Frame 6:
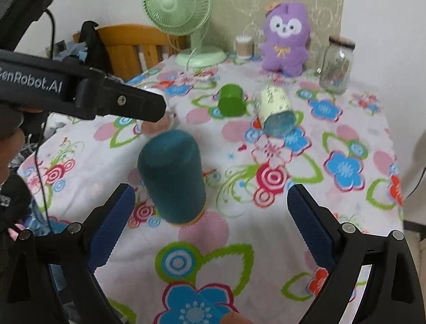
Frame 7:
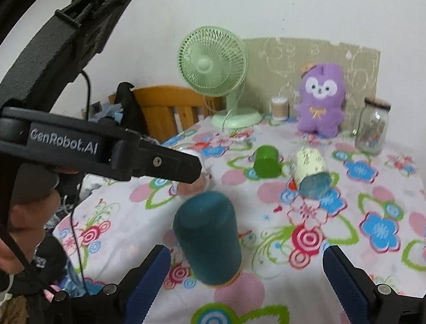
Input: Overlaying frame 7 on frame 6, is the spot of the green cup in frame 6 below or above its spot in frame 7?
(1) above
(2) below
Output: (1)
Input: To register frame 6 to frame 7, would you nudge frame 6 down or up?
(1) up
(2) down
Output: (2)
